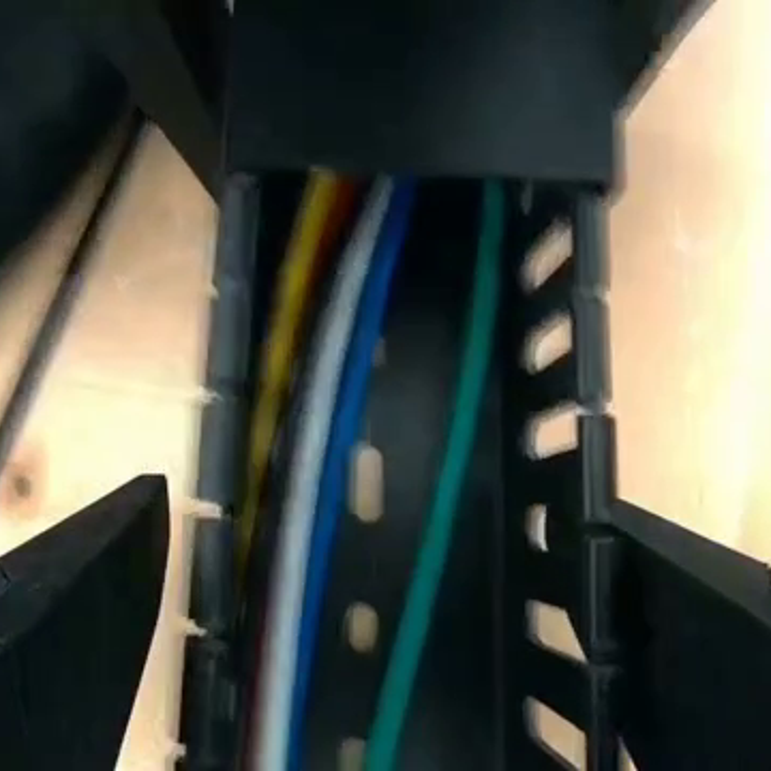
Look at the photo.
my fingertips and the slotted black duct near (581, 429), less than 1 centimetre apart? No.
